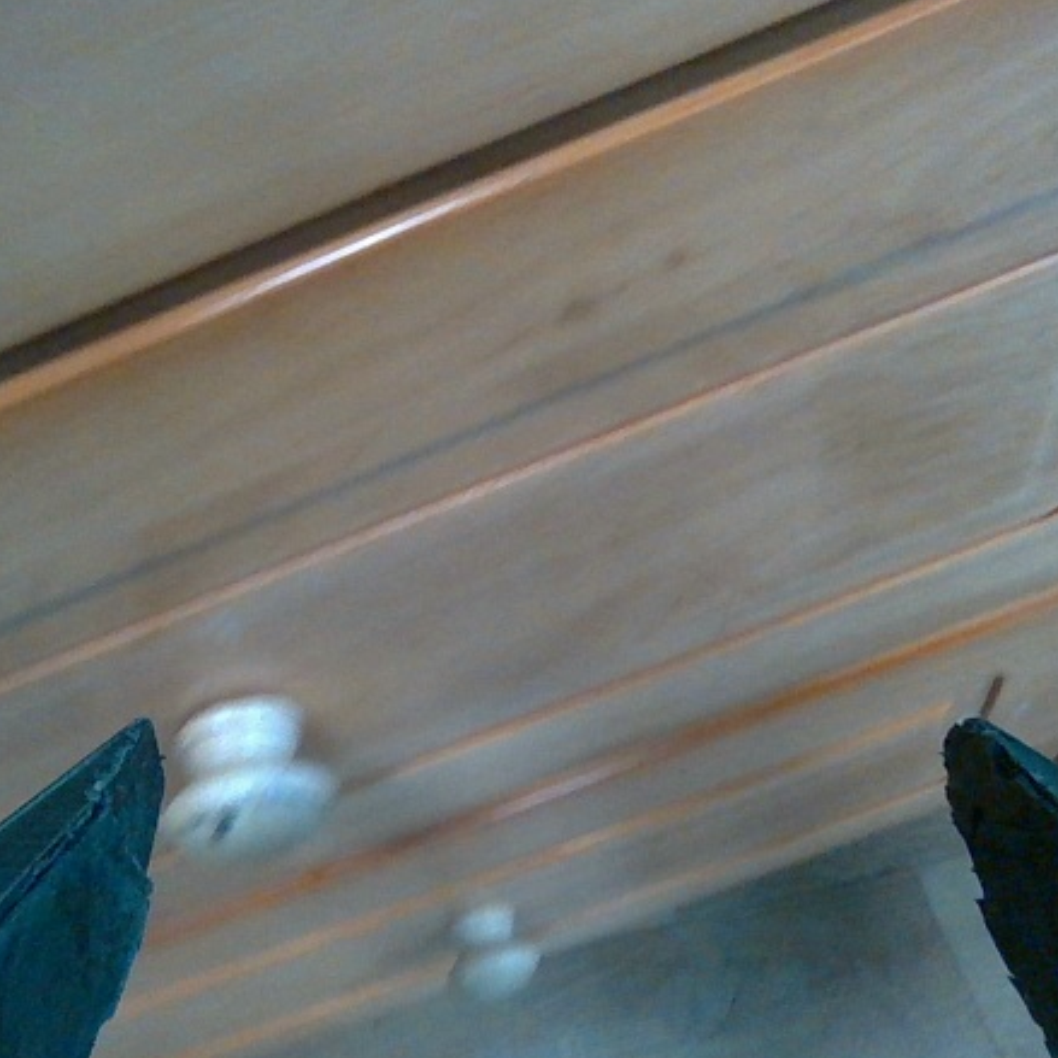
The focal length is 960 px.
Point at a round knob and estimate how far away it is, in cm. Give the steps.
Pixel: (254, 798)
Edges: (203, 713), (272, 851)
Size in pixels = sqrt((272 - 203)^2 + (851 - 713)^2) = 154 px
Actual size ≈ 2.3 cm
Depth = focal length * actual size / size in pixels = 960 * 2.3 / 154 = 14.3 cm
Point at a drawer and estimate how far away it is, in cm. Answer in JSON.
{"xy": [770, 782], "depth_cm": 24.2}
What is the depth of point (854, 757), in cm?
24.7
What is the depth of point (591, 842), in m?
0.241
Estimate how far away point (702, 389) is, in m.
0.115
